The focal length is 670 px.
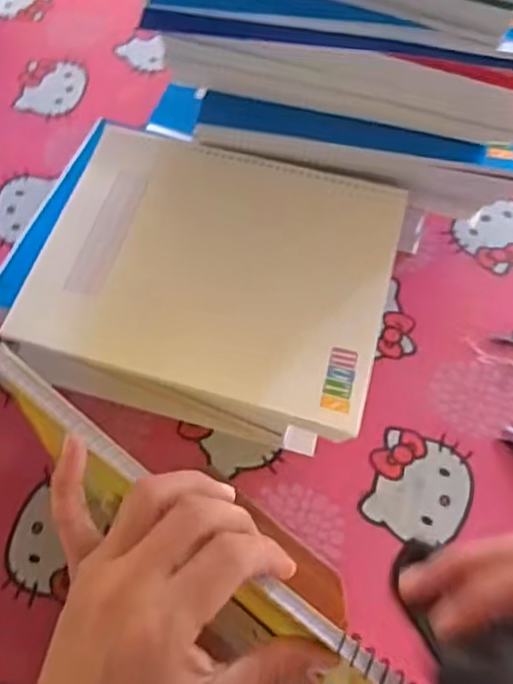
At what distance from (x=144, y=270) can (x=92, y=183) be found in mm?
85

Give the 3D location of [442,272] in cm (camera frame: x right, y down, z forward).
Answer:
(16.0, -6.1, 58.7)

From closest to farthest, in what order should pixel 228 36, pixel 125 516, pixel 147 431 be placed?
pixel 125 516
pixel 228 36
pixel 147 431

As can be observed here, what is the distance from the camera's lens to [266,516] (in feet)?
1.62

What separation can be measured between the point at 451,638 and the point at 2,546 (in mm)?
338

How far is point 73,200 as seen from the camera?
1.650 feet

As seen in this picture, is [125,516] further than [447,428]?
No

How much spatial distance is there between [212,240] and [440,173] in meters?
0.19

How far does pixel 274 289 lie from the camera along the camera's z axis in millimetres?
496

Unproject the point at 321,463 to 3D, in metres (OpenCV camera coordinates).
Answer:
(0.048, 0.089, 0.516)

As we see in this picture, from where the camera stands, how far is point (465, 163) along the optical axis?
51.7 centimetres

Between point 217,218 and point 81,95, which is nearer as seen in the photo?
point 217,218

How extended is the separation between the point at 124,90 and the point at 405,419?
0.43m

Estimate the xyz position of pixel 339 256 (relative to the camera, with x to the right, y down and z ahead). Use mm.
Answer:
(62, -65, 504)

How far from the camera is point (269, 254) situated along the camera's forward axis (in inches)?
20.10

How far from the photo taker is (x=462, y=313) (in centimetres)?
57.0

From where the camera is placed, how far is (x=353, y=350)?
0.46 metres

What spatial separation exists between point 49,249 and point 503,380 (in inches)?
14.43

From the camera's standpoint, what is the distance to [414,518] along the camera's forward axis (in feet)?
1.65

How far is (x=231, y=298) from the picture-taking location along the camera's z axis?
19.38 inches

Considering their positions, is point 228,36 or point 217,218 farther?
point 217,218

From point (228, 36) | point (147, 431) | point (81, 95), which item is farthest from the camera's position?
point (81, 95)

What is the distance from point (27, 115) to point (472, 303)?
465 millimetres
